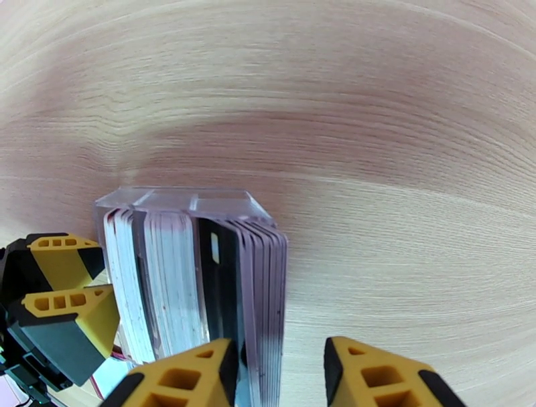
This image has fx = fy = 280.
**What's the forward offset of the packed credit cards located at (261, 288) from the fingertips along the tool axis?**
About 0.8 cm.

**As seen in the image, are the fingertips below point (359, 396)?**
No.

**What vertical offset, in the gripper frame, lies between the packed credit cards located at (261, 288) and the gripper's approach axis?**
Up: 2.4 cm.

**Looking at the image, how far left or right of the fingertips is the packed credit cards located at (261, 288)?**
Left: 0.7 cm.

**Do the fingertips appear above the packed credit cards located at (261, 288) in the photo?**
No.

